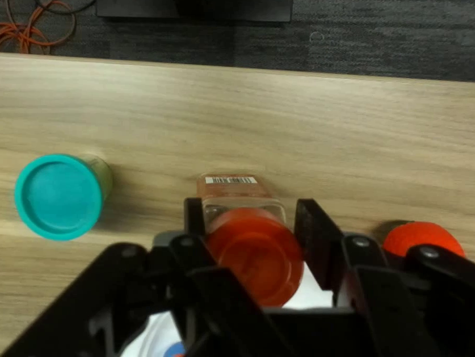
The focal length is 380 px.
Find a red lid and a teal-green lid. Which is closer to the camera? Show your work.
Red lid: pixel (253, 244), depth ≈ 15.4 cm
Teal-green lid: pixel (56, 192), depth ≈ 22.5 cm
Comparison: 15.4 < 22.5
Closer: red lid
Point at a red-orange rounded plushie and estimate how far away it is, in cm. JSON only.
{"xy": [413, 234], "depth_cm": 23.3}
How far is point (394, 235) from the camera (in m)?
0.24
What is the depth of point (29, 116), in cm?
26.9
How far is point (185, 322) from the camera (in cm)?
10.9
